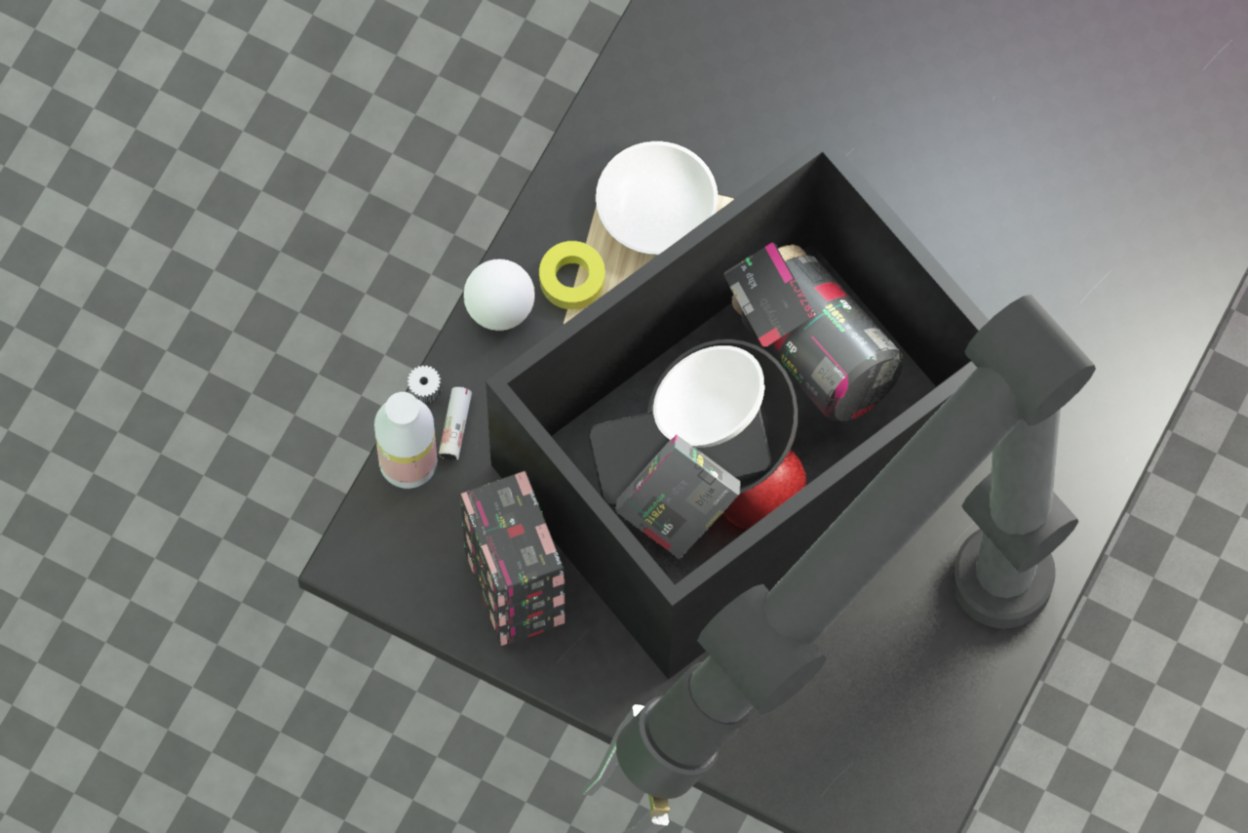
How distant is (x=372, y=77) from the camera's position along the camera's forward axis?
534.2 centimetres

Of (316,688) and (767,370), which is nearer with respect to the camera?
(767,370)

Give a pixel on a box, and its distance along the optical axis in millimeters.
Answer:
(678,496), 4080 millimeters

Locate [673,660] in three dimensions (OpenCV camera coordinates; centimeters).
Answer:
(4.4, 21.7, 416.3)

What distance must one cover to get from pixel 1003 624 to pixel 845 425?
9.39 inches

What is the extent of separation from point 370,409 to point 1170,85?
45.83 inches

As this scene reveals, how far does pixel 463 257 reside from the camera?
17.282 ft

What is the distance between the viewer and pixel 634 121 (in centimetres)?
439.5

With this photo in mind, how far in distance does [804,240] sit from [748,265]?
0.162 meters

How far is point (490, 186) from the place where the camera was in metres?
5.297

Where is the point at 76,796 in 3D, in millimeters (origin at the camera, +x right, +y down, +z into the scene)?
(-590, 409, 5052)

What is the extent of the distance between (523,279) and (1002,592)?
523 millimetres

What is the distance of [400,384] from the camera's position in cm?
521.5

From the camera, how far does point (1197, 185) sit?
172.28 inches

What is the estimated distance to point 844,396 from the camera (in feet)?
13.560

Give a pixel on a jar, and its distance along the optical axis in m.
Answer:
(834, 345), 4.129 m

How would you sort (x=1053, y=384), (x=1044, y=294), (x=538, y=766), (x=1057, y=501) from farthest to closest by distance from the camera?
(x=538, y=766)
(x=1044, y=294)
(x=1057, y=501)
(x=1053, y=384)

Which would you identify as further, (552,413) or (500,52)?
(500,52)

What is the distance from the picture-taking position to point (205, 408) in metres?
5.204
